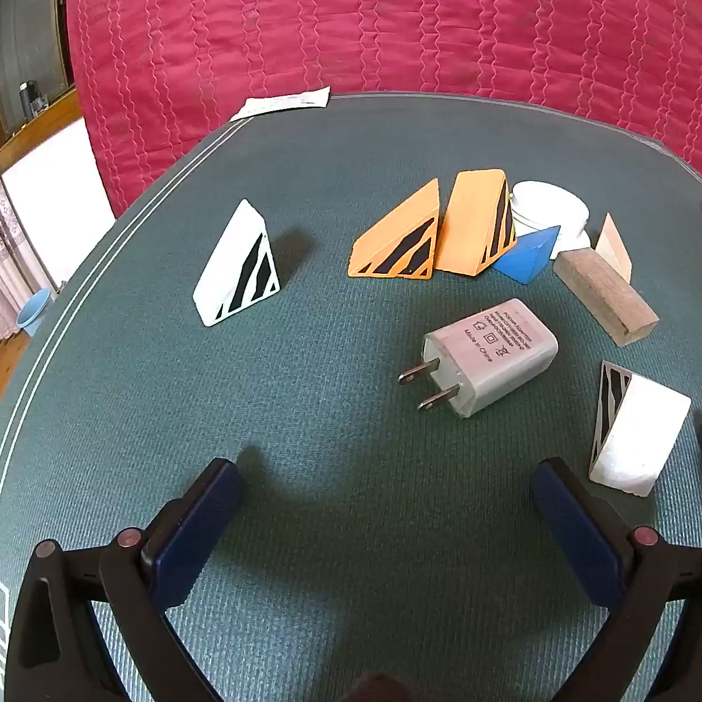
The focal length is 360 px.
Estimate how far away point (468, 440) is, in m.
0.120
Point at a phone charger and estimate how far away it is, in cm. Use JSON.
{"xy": [487, 357], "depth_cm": 11.5}
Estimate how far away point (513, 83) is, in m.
0.456
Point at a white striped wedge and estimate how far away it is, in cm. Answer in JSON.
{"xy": [240, 264], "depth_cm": 14.2}
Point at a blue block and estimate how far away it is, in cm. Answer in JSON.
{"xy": [528, 256], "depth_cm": 15.6}
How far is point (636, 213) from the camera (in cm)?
23.3
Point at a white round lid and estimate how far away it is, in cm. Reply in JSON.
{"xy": [551, 207], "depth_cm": 17.9}
